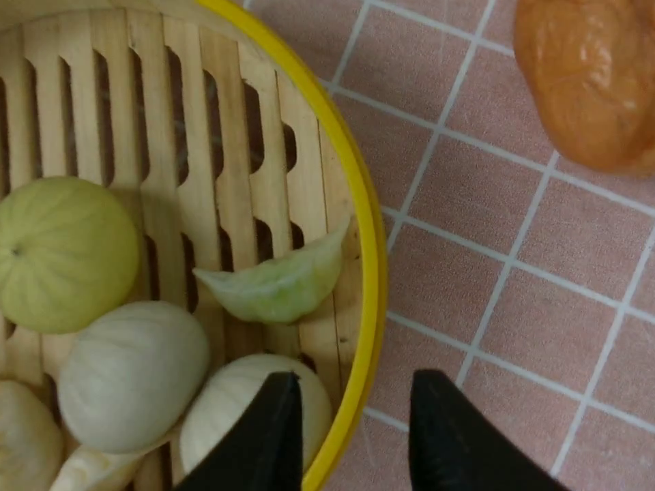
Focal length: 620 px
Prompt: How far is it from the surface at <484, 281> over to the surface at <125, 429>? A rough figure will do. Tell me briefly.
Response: Between the surface at <484, 281> and the surface at <125, 429>, the distance is 15 centimetres.

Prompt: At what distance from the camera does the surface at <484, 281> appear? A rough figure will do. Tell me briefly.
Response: In camera coordinates, the surface at <484, 281> has a depth of 25 centimetres.

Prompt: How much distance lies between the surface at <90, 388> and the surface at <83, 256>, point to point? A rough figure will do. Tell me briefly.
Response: The Euclidean distance from the surface at <90, 388> to the surface at <83, 256> measures 4 centimetres.

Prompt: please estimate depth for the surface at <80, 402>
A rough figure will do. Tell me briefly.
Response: The surface at <80, 402> appears at a camera distance of 19 centimetres.

